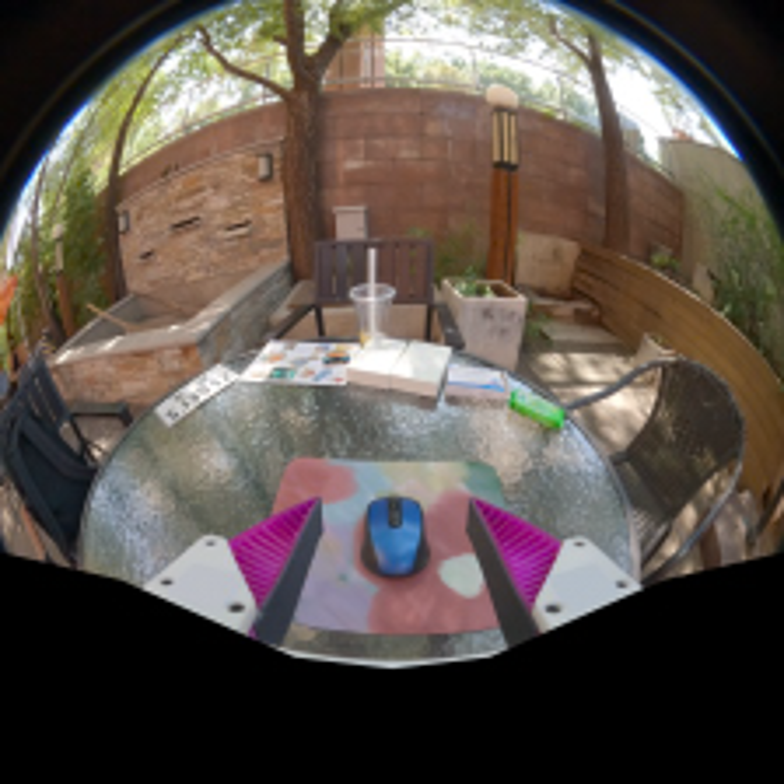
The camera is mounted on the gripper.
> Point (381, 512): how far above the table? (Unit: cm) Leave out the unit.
3.1
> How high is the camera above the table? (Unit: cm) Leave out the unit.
28.6
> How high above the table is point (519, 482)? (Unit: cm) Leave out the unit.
0.0
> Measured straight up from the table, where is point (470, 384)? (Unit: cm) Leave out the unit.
1.8
